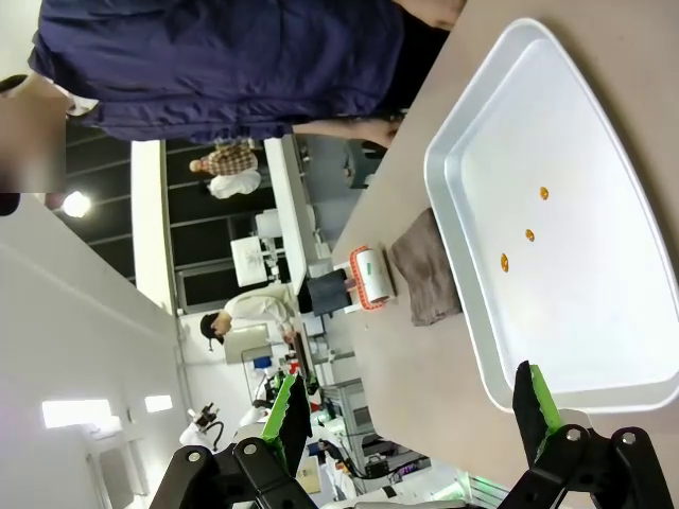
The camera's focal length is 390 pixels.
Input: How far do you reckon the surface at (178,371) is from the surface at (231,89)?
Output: roughly 551.8 centimeters
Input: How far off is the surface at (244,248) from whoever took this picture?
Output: roughly 508.1 centimeters
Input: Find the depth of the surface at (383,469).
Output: roughly 219.5 centimeters
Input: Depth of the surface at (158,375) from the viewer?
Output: roughly 431.8 centimeters
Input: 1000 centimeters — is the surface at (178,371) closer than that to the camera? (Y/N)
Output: Y
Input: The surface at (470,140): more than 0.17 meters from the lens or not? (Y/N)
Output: Y
